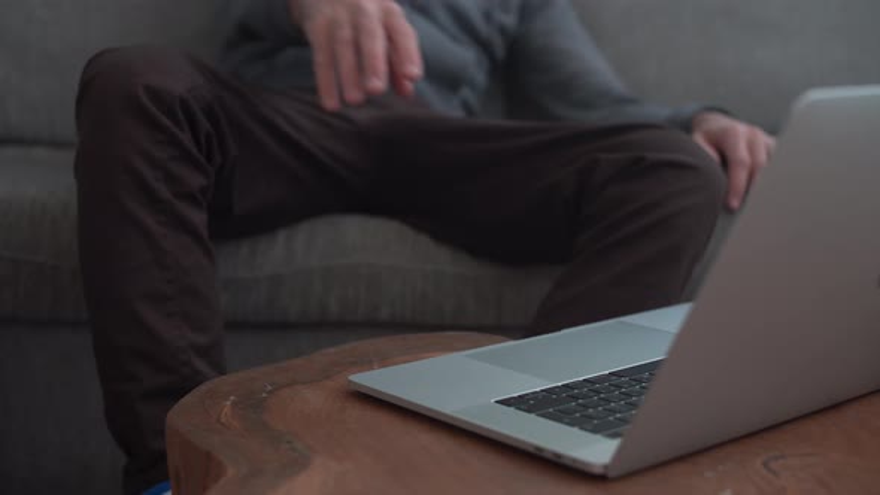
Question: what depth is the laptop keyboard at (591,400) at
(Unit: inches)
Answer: About 45.5 in.

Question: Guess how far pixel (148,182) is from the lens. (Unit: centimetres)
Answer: Looks like 162.5 cm.

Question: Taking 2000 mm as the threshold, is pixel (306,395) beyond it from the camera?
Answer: No.

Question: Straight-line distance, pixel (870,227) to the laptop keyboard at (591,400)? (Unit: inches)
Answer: approx 8.2 in

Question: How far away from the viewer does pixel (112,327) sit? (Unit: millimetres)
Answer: Maybe 1550 mm.

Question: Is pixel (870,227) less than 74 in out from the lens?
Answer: Yes.

